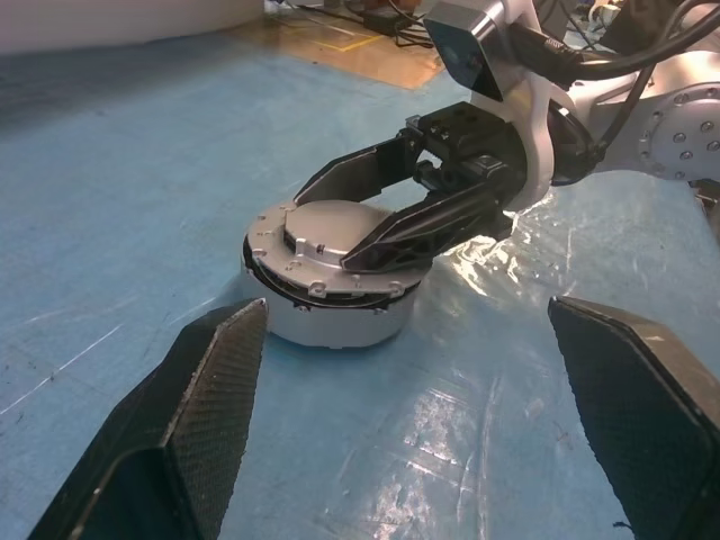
Kindly provide the distance between the motor housing seen at [336, 321] and the lid seen at [332, 241].

I'd say 3.7 centimeters.

From the camera's point of view, is the lid seen at [332, 241] or point [209, 74] farther away?

Point [209, 74] is more distant.

does the motor housing seen at [336, 321] exceed 10 centimeters in distance from the camera

yes

Checking: how far is point [284, 370] from my camera right now?

Approximately 19.9 centimeters.

Point [99, 230] from point [665, 191], distance?

Roughly 50.1 centimeters.

